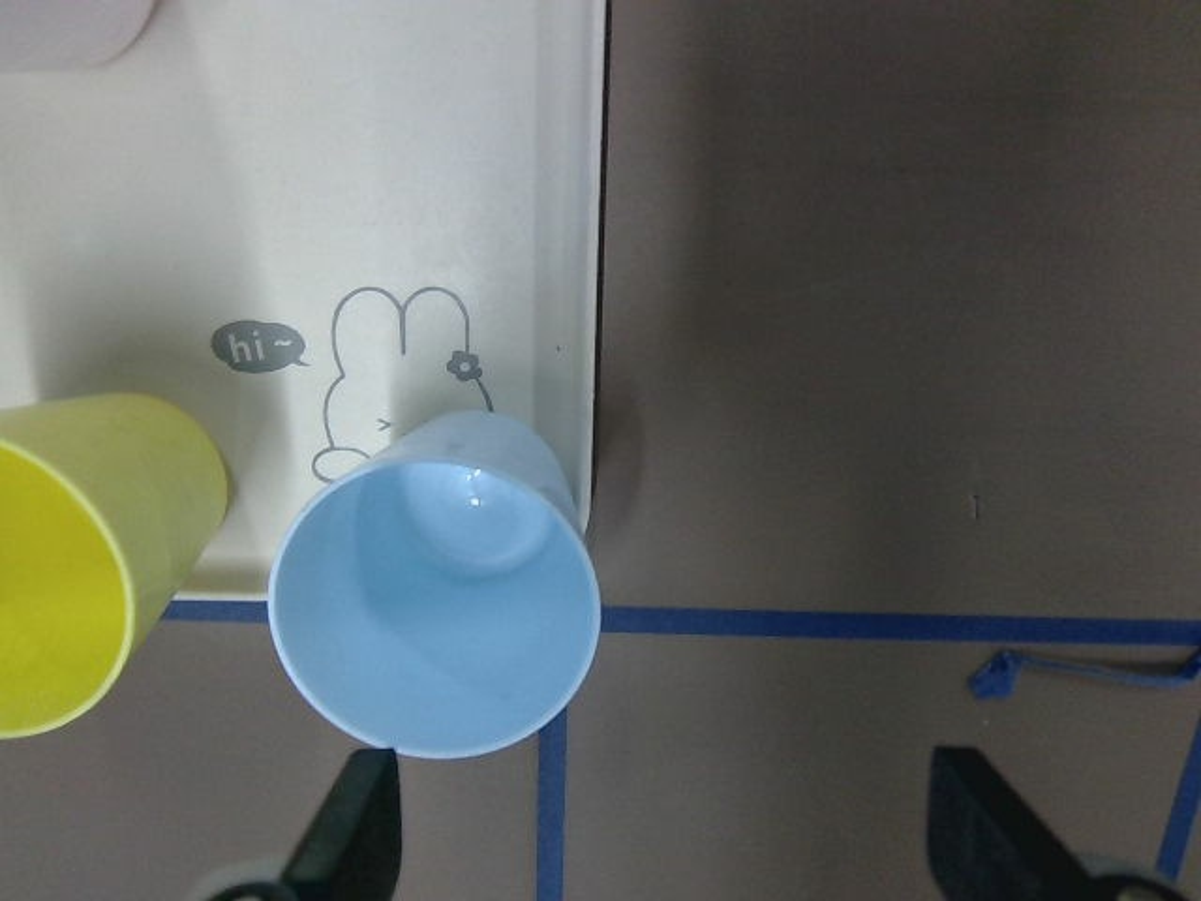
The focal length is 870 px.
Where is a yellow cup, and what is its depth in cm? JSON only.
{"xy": [83, 562], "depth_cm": 25.4}
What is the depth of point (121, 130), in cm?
24.7
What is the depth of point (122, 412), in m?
0.241
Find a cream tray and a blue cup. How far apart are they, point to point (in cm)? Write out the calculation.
Cream tray: at (470, 188), depth ≈ 25.3 cm
Blue cup: at (436, 599), depth ≈ 26.2 cm
Gap in the image plane ≈ 12.2 cm
Depth gap = 26.2 − 25.3 = 0.9 cm
Distance = √(gap in the image plane² + depth gap²) = √(12.2² + 0.9²) = 12.2 cm
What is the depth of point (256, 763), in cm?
30.9
